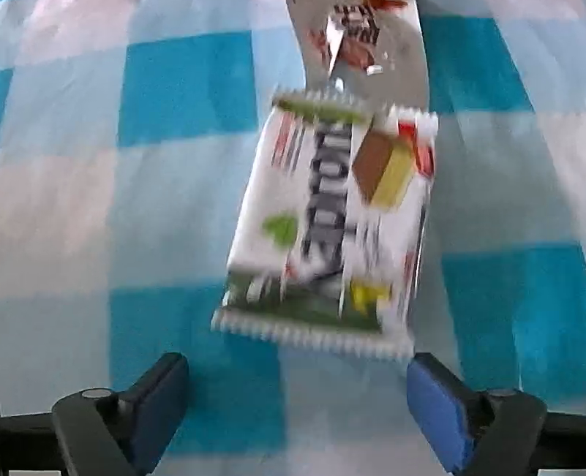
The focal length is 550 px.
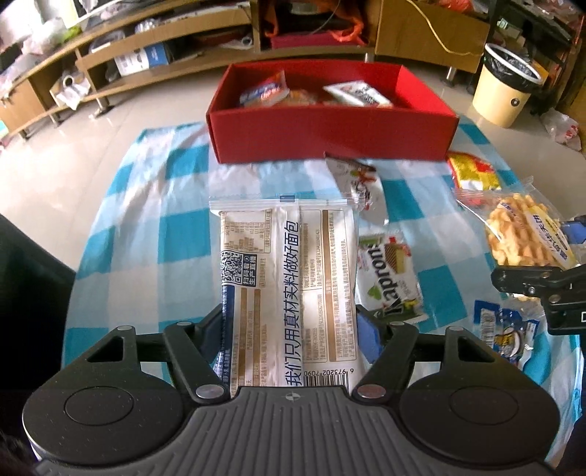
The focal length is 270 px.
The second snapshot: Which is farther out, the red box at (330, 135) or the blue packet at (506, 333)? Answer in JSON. {"result": "red box"}
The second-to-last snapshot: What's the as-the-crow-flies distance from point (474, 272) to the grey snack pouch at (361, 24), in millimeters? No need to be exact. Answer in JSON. {"result_mm": 103}
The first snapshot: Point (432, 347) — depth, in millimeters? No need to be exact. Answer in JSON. {"result_mm": 165}
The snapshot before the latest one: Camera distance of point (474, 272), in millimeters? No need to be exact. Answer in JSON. {"result_mm": 174}
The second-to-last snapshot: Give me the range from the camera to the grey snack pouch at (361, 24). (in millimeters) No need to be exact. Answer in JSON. {"result_mm": 200}
